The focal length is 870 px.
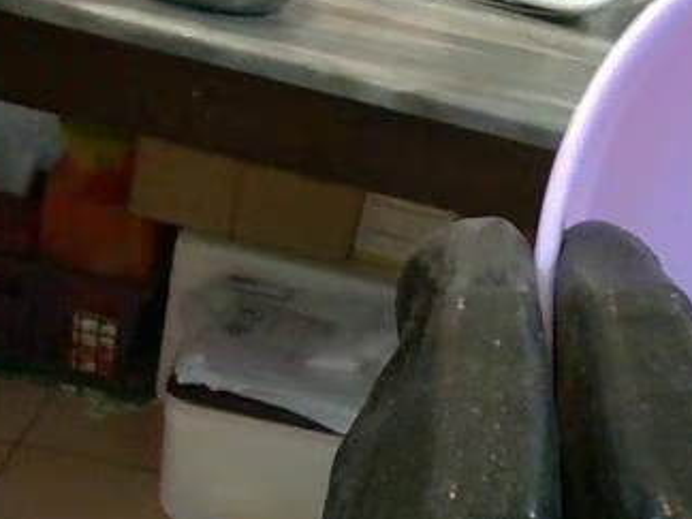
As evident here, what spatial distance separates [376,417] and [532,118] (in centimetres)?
56.3

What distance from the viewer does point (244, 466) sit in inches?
42.32

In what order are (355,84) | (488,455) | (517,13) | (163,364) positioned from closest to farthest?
(488,455), (355,84), (517,13), (163,364)

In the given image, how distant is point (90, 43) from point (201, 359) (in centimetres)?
48.5

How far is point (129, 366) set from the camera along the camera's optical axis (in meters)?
1.328

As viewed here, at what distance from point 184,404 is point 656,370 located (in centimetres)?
100.2

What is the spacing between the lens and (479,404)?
6.3 centimetres

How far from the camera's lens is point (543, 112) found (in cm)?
61.9

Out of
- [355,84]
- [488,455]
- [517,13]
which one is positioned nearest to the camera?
[488,455]

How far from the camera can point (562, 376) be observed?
0.238 feet

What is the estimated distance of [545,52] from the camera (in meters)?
0.803

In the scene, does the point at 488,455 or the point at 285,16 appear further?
the point at 285,16

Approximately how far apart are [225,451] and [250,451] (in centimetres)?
3.1

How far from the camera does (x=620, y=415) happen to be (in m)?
0.062

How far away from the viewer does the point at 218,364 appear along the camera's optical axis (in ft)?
3.338

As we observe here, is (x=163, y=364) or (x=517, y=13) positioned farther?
(x=163, y=364)

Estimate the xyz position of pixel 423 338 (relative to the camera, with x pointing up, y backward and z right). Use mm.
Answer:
(-6, -71, 7)

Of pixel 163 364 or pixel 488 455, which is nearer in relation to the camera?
pixel 488 455

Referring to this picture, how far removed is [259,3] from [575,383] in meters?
0.627

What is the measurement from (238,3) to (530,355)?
62.0cm

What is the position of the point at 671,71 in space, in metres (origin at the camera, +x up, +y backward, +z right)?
(0.024, -0.104, 0.041)

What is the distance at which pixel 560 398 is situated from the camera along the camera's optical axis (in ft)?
0.235

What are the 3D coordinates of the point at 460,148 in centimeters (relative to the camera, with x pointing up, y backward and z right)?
(8.2, -62.6, 8.5)
